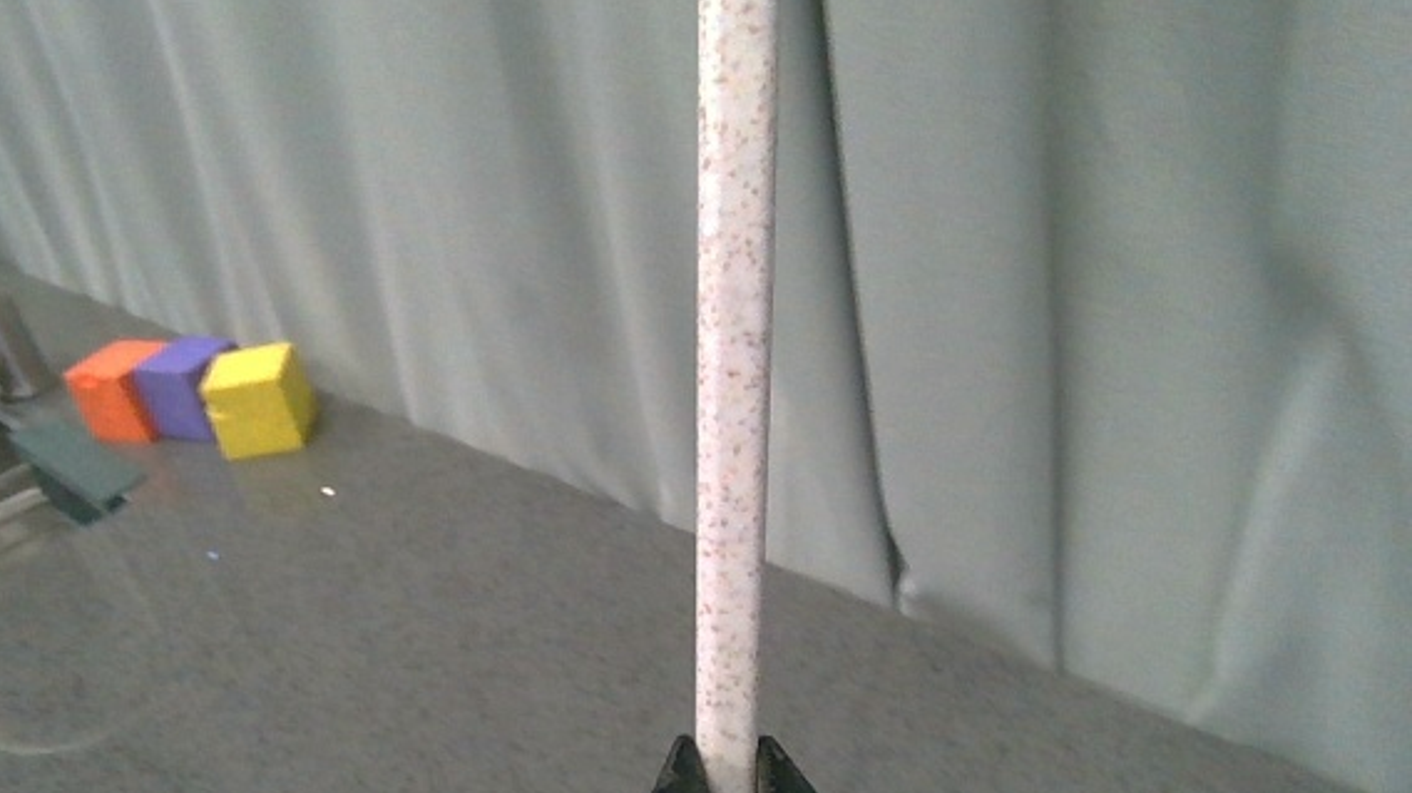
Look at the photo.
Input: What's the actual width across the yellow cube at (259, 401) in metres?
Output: 0.075
